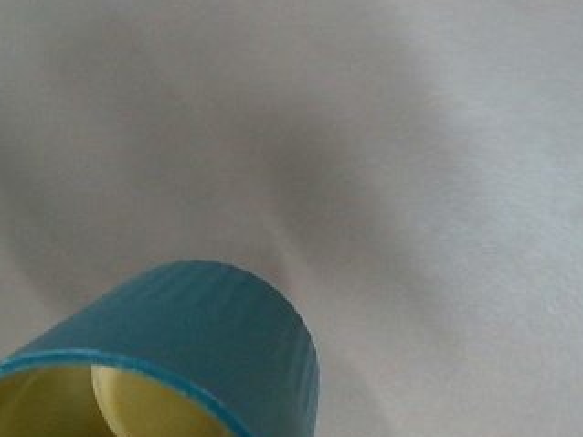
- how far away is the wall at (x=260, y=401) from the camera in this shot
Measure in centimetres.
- Estimated at 14.6 cm.
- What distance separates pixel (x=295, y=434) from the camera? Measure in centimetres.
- 15.6 cm or so.
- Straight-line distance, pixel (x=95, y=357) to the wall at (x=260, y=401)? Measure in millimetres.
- Best guess: 35 mm.
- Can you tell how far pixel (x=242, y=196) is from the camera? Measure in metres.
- That's 0.261 m.
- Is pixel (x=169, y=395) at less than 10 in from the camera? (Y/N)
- Y
